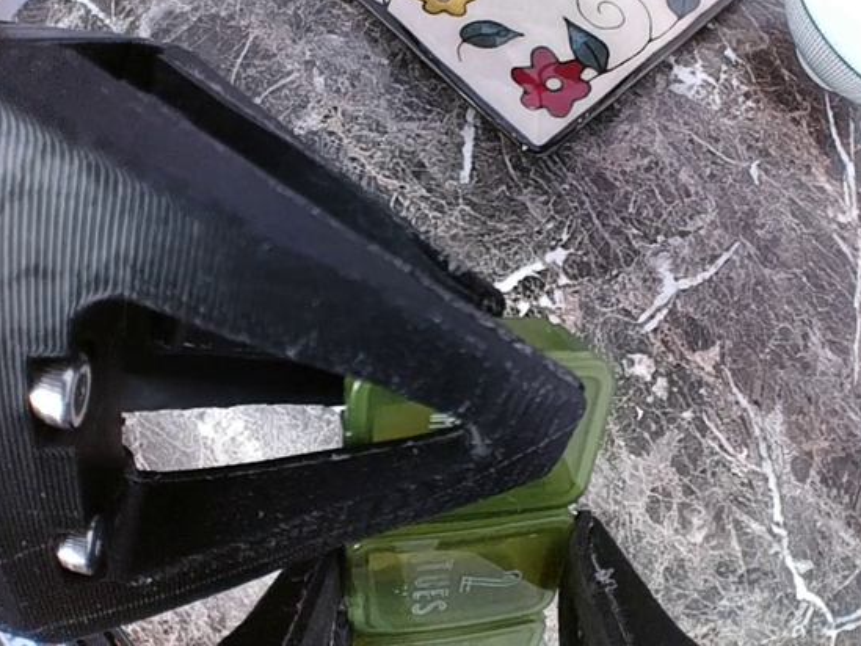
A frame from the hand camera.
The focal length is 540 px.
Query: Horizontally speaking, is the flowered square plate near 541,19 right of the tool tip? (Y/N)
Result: Y
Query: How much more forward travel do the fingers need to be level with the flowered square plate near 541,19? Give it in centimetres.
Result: 23.5 centimetres
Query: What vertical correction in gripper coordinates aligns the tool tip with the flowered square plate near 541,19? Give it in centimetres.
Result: up: 9.5 centimetres
